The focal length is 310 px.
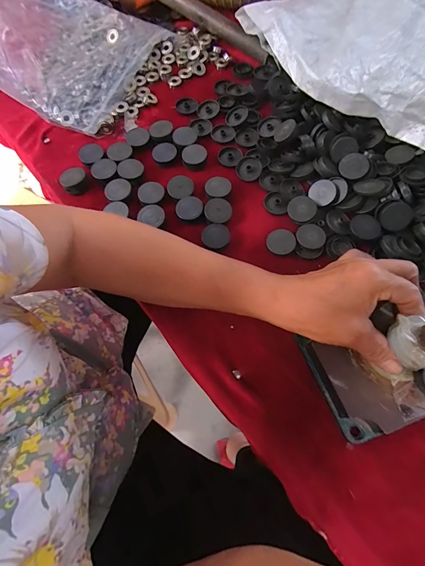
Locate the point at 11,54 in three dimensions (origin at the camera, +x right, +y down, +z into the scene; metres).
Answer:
(-0.296, -0.338, 0.422)

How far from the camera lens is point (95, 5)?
489 millimetres

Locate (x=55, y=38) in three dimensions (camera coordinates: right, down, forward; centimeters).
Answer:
(-25.9, -40.5, 47.2)

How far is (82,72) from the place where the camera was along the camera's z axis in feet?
1.40

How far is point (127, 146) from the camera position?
0.40 metres

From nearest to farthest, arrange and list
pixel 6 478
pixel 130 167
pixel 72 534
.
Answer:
pixel 6 478, pixel 72 534, pixel 130 167

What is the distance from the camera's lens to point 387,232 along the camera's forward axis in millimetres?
351

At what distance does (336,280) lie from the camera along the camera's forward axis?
0.819 feet

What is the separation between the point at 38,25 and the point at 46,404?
0.59 meters

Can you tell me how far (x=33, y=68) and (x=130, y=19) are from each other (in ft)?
0.58

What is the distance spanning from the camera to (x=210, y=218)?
36.1 centimetres

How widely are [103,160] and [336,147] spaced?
29.7 centimetres

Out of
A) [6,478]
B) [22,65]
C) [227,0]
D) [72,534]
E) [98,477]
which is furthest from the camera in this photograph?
[227,0]

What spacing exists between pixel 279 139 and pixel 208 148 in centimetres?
9.4

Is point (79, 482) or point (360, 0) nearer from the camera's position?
point (79, 482)

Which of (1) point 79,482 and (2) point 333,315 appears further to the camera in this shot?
(1) point 79,482

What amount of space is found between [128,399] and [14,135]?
40.5 centimetres

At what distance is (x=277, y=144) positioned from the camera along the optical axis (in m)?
0.40

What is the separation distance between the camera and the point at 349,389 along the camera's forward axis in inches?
11.23

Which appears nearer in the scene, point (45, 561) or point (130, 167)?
point (45, 561)

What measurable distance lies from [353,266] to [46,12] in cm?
64.2

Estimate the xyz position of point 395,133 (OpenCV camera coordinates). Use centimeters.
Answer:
(21.1, -17.3, 34.4)

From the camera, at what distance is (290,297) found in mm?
251
